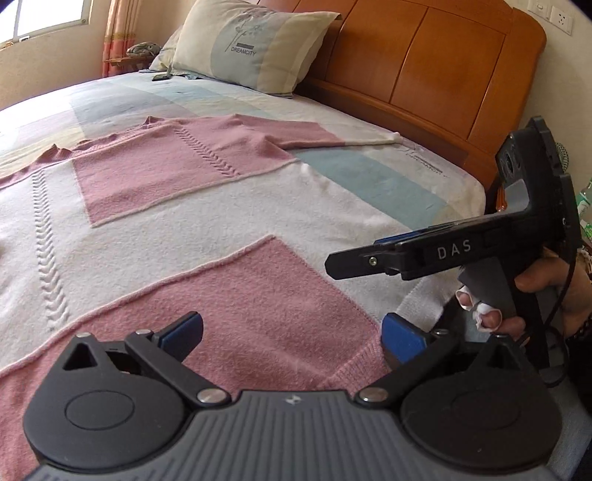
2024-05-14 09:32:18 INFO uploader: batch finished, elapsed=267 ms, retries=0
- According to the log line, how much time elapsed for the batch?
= The batch took 267 ms.
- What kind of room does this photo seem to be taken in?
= A bedroom
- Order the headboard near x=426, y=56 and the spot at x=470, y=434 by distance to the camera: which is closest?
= spot at x=470, y=434
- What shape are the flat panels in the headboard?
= The headboard panels are roughly rectangular.
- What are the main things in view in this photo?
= Bed, sweater, pillows, headboard, curtain, hand-held device, gripper
